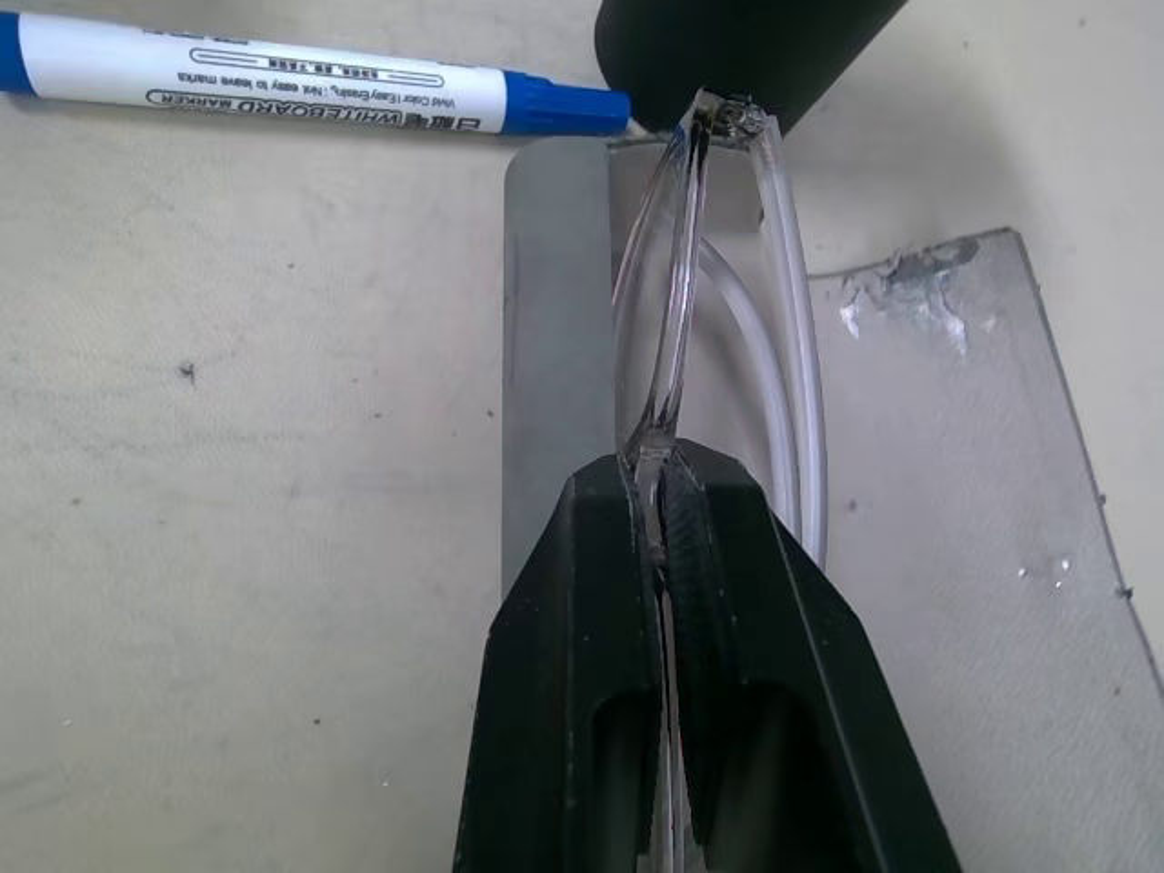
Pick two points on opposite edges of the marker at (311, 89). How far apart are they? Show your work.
Physical span: about 1.4 cm
Endpoints: (309, 116), (316, 47)
Span in pixels = sqrt((316 - 309)^2 + (116 - 47)^2) = 69 px
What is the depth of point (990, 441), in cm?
16.5
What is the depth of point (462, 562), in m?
0.126
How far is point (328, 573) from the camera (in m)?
0.119
